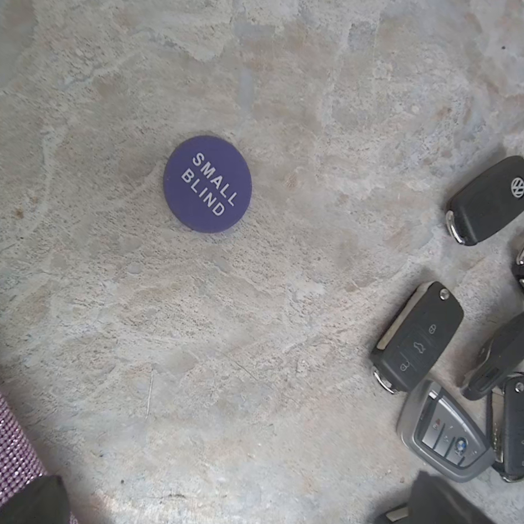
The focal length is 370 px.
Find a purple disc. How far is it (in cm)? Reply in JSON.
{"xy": [207, 172], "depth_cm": 19.3}
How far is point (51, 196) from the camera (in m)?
0.18
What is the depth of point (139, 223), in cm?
18.7
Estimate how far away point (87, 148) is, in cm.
18.0
